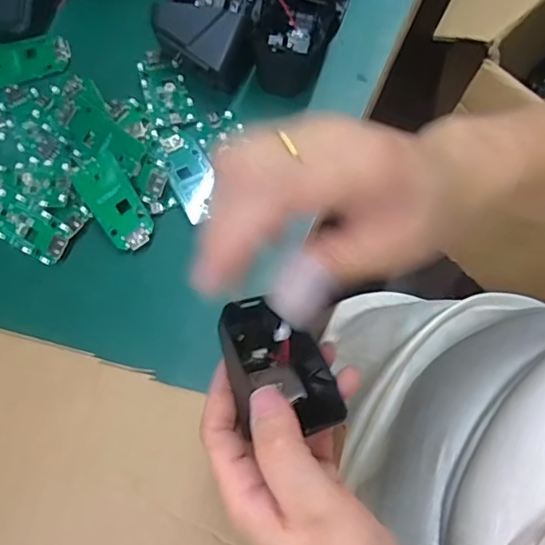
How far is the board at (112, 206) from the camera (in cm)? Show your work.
Edge pixels: (85, 162), (144, 245)
Real size: about 6.6 cm
Size in the image = sqrt((144 - 85)^2 + (245 - 162)^2) = 102 px
Focal length: about 530 px
Distance = focal length * real size / size in the image = 530 * 6.6 / 102 = 34.3 cm
